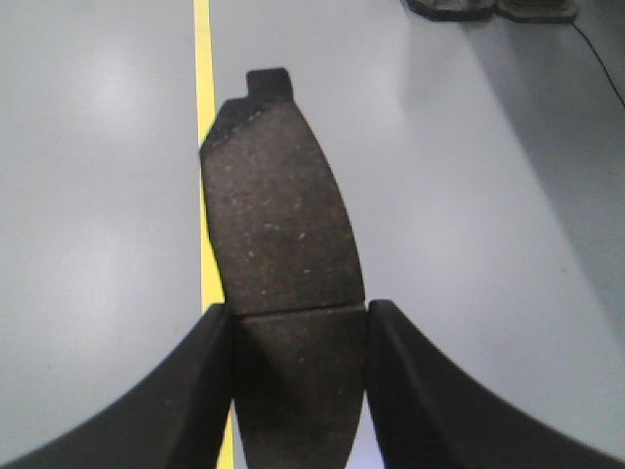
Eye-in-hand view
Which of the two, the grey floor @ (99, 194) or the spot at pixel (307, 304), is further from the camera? grey floor @ (99, 194)
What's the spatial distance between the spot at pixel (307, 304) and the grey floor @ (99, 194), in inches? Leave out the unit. 49.8
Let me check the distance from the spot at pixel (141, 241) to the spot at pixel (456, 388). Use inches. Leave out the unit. 47.2
